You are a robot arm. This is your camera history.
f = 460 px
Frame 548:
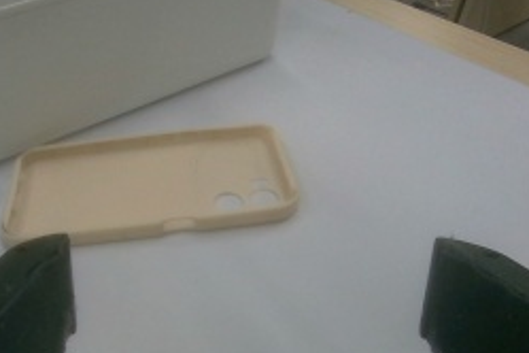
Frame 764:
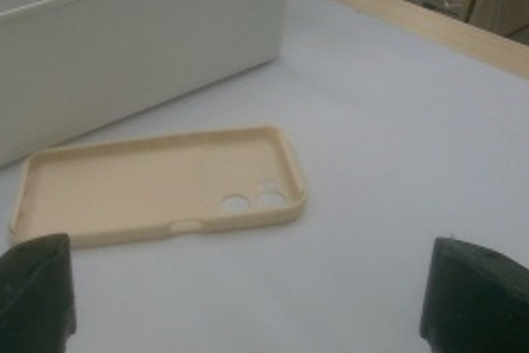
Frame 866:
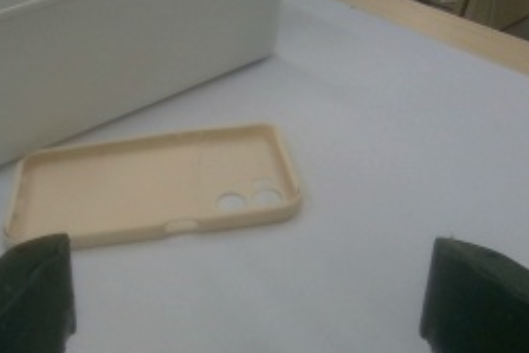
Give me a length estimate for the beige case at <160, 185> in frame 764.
The actual length of the beige case at <160, 185> in frame 764 is close to 17.1 cm.
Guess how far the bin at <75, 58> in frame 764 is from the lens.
The depth of the bin at <75, 58> in frame 764 is 28.1 cm.
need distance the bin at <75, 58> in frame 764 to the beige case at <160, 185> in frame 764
From the bin at <75, 58> in frame 764 to the beige case at <160, 185> in frame 764 it is 9.4 cm.
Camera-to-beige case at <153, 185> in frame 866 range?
Relative to the camera, the beige case at <153, 185> in frame 866 sits at a depth of 28.1 cm.
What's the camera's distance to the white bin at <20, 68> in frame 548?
Measured from the camera, the white bin at <20, 68> in frame 548 is 26.9 cm away.
